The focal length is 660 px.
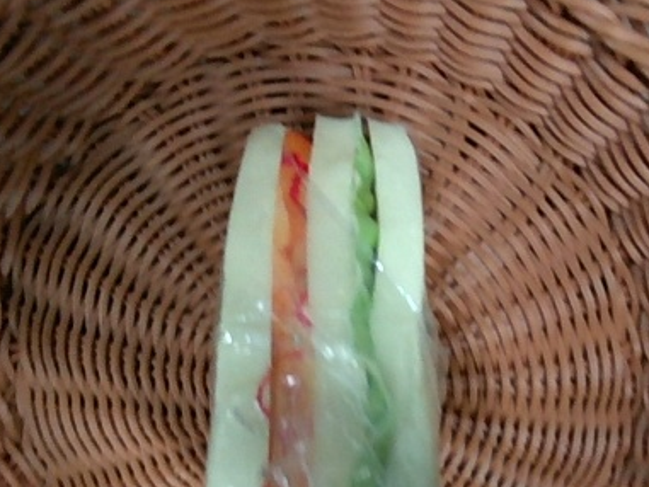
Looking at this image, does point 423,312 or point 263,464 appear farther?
point 423,312

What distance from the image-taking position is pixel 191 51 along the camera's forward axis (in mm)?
209

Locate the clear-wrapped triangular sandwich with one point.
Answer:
[321, 426]

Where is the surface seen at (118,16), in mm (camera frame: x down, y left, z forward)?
(-62, 55, 191)

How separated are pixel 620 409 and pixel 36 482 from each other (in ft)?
0.680

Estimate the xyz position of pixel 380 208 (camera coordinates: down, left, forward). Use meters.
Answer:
(-0.009, -0.015, 0.169)

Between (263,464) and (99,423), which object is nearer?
(263,464)

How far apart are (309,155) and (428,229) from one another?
0.048 metres

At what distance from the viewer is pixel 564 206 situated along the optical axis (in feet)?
0.658

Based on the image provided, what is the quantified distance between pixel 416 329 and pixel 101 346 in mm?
123

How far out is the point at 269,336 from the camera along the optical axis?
0.149 metres

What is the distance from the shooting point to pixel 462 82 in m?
0.201

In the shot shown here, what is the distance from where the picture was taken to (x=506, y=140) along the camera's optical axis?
20.2 cm

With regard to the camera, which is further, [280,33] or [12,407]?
[12,407]

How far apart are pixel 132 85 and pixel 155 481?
134 mm

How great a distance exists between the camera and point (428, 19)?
186 mm

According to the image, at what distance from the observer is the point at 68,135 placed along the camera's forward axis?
21.9 centimetres

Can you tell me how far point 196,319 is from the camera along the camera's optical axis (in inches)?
8.80
